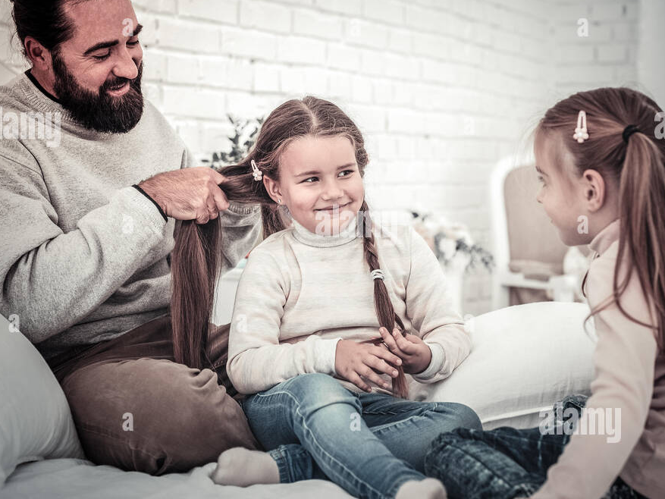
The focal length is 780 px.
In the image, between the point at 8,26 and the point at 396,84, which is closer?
the point at 8,26

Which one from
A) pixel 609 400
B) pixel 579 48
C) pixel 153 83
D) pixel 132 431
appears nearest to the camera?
pixel 609 400

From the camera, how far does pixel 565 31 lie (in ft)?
10.0

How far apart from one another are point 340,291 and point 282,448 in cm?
23

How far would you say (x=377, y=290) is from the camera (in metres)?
1.07

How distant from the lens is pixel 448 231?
2201mm

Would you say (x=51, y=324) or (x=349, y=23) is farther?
(x=349, y=23)

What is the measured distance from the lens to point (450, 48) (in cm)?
271

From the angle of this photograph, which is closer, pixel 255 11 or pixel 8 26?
pixel 8 26

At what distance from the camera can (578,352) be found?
108cm

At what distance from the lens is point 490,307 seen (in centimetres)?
281

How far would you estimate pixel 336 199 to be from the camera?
1.06 metres

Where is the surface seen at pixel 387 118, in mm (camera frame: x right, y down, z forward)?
(178, -420, 2522)

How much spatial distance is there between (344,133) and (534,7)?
220cm

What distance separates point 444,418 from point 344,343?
158mm

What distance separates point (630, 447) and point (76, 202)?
0.81 metres

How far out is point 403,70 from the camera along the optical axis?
8.44ft

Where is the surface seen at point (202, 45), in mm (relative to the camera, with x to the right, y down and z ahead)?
(-336, -526, 2045)

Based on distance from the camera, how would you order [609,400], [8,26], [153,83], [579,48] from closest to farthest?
[609,400]
[8,26]
[153,83]
[579,48]

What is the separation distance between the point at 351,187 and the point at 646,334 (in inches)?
17.2

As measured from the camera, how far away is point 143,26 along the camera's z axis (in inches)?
75.7

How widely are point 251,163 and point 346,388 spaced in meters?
0.35

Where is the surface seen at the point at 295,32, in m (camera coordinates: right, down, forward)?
(-0.11, -0.62, 2.26)
